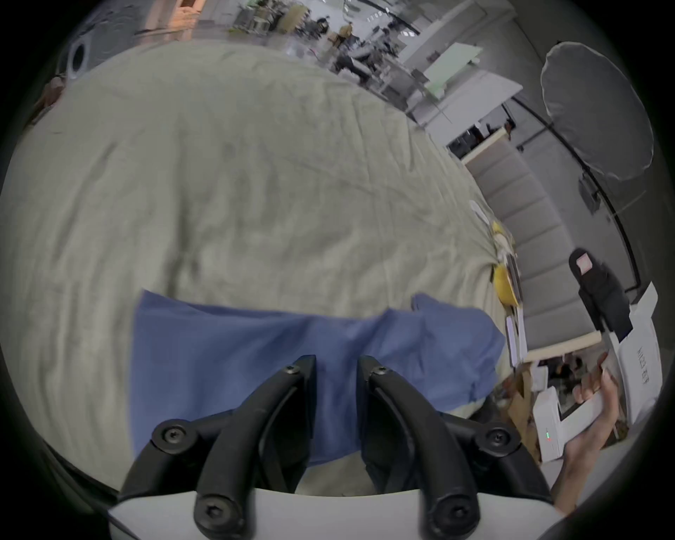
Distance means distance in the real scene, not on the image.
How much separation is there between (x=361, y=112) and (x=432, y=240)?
0.398 m

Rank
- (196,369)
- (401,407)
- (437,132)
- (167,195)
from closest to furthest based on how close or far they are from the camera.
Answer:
(401,407) → (196,369) → (167,195) → (437,132)

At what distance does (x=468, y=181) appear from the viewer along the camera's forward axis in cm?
77.0

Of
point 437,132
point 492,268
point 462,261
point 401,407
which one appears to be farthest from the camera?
point 437,132

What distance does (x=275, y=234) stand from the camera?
17.8 cm

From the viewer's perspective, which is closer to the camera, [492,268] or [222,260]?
[222,260]

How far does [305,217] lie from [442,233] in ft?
0.996

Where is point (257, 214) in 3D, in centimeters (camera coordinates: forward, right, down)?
(17.5, -7.6, -5.3)

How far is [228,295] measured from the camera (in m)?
0.139

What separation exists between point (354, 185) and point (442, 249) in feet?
0.685

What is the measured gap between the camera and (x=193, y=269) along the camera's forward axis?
12.9 centimetres

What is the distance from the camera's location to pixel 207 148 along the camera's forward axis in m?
0.166

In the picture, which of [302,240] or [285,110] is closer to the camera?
[302,240]

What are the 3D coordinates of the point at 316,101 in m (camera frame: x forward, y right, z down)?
(0.334, -0.046, -0.372)

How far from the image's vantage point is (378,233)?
0.838 feet

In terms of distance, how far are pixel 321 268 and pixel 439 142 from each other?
1074 mm

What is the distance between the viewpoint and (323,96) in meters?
0.367

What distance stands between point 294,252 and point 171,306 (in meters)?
0.114

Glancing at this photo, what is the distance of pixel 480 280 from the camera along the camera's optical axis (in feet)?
1.367

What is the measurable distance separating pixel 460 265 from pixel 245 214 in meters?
0.402

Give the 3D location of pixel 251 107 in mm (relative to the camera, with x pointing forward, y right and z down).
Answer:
(225, -135, -256)

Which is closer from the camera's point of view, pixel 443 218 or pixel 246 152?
pixel 246 152

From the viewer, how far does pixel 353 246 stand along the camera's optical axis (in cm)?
22.4
